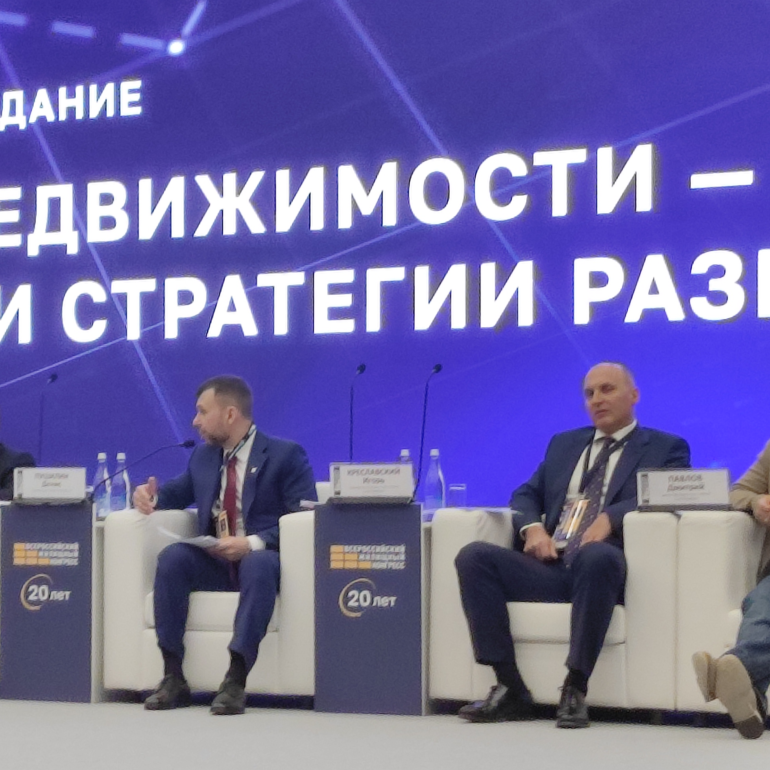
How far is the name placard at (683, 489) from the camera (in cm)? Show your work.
Edges: (637, 489), (729, 489)
True size ~ 29.3 cm
Size in the image = 729 - 637 = 92 px
Focal length ~ 1320 px
Depth = focal length * true size / size in the image = 1320 * 29.3 / 92 = 420.4 cm
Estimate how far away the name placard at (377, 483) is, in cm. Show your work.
Edges: (330, 483), (415, 483)
True size ~ 30.3 cm
Size in the image = 415 - 330 = 85 px
Depth = focal length * true size / size in the image = 1320 * 30.3 / 85 = 470.5 cm
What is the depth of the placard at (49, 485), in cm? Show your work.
Edges: (13, 486), (87, 485)
True size ~ 26.9 cm
Size in the image = sqrt((87 - 13)**2 + (486 - 485)**2) = 74 px
Depth = focal length * true size / size in the image = 1320 * 26.9 / 74 = 479.8 cm
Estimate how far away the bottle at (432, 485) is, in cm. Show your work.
Edges: (432, 447), (432, 512)
True size ~ 23.7 cm
Size in the image = 512 - 447 = 65 px
Depth = focal length * true size / size in the image = 1320 * 23.7 / 65 = 481.3 cm
